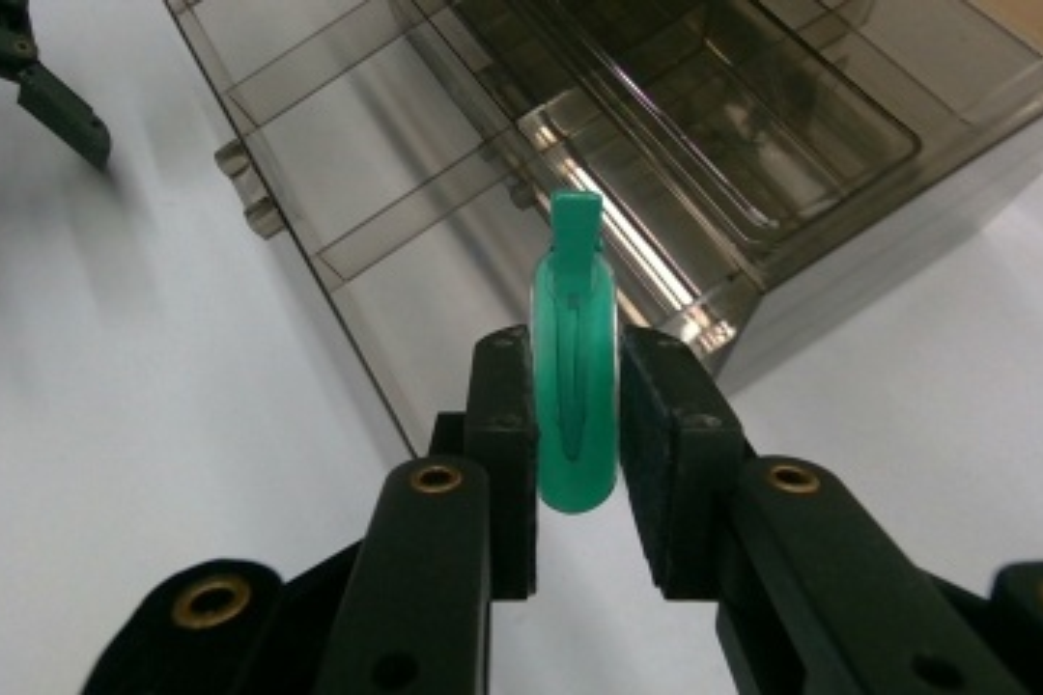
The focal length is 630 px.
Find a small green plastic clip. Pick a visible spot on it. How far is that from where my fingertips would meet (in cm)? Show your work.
Where the fingertips would meet: pixel (576, 383), depth ≈ 11.2 cm
Small green plastic clip: pixel (575, 380), depth ≈ 9.5 cm
Ahead = object depth - fingertip depth = 9.5 - 11.2 = -1.7 cm
Right of the fingertips ≈ -0.1 cm
Down from the fingertips ≈ -0.1 cm
Straight-line distance = √(ahead² + right² + down²) = √((-1.7)² + (-0.1)² + (-0.1)²) = 1.7 cm
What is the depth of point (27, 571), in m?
0.24
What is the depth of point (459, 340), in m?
0.25
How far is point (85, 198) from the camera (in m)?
0.30
